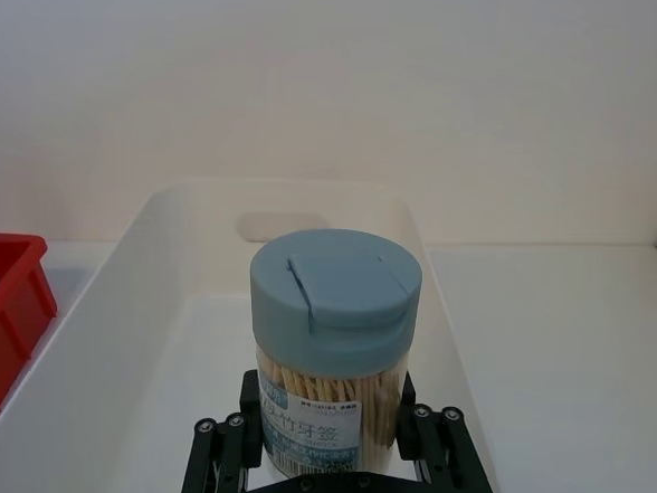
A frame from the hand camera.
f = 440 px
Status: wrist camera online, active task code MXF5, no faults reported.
Depth order question: does the white box at (x=155, y=325) come after point (x=115, y=233) going away from the camera? True or false?
false

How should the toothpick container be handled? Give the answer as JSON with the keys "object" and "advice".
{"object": "toothpick container", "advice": "hold it gently by the sides, keep it upright and keep the lid shut so the toothpicks don't spill"}

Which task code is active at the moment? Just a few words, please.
Task code MXF5

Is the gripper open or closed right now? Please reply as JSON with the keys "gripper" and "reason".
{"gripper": "closed", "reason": "its black fingers are closed around the sides of a container with a blue-grey lid"}

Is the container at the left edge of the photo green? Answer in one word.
No

